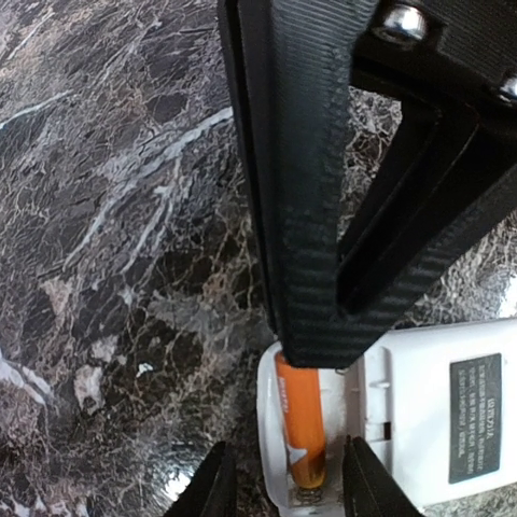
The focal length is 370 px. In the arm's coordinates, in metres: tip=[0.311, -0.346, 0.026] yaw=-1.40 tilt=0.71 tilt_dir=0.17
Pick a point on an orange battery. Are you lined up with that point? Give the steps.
Orange battery: pixel (298, 382)
Going straight down, the gripper lands at: (290, 455)
Gap right in the picture ≈ 0.003 m
Gap up in the picture ≈ 0.021 m
Picture right, in the arm's axes = (cos(yaw), sin(yaw)) = (cos(-1.40), sin(-1.40)) = (0.170, -0.985)
Picture up, in the arm's axes = (-sin(yaw), cos(yaw)) = (0.985, 0.170)
Move = gap right × picture right + gap up × picture up = 0.003 × (0.170, -0.985) + 0.021 × (0.985, 0.170) = (0.021, 0.001) m
New position = tip + move = (0.311, -0.346) + (0.021, 0.001) = (0.332, -0.345) m
Distance to move = √(0.021² + 0.001²) = 0.021 m
Lined up (within 0.02 m)? 0.021 ≥ 0.02, so no
